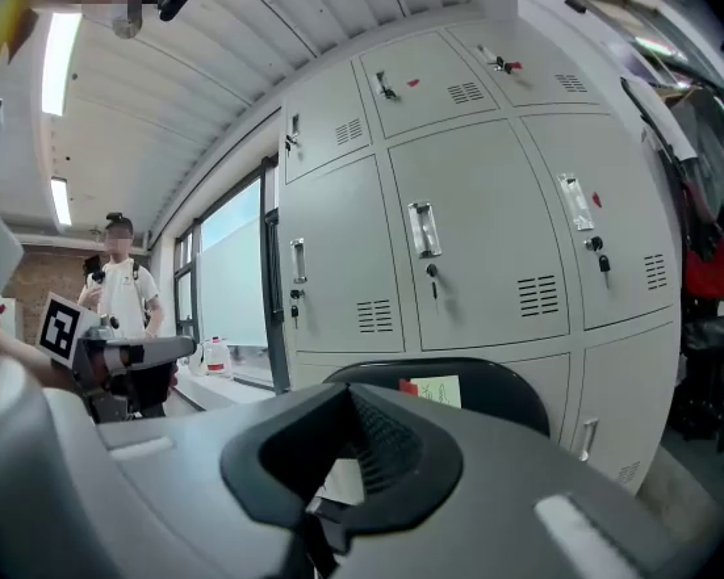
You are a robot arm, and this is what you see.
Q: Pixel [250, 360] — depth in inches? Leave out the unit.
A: 68.0
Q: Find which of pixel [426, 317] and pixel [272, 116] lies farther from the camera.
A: pixel [272, 116]
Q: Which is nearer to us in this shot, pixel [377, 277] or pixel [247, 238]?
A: pixel [377, 277]
